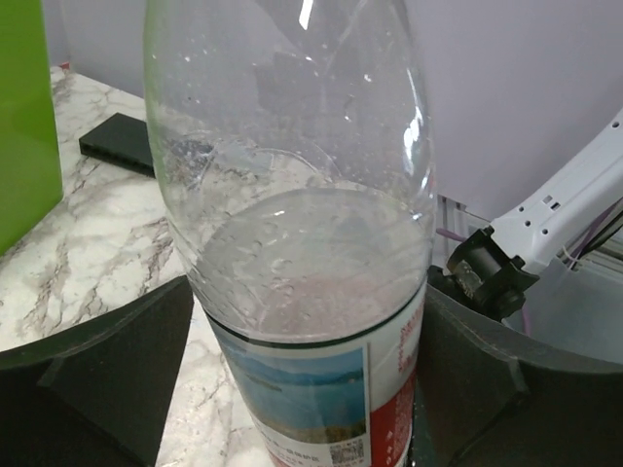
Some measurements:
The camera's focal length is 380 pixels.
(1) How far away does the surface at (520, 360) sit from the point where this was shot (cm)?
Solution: ~7.0 centimeters
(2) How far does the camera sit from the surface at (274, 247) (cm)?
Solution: ~8.4 centimeters
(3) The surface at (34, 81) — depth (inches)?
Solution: ~14.5 inches
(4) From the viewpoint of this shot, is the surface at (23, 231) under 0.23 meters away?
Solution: nope
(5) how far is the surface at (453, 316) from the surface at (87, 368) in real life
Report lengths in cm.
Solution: ~8.8 centimeters
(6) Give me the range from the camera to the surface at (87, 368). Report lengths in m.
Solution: ~0.080 meters
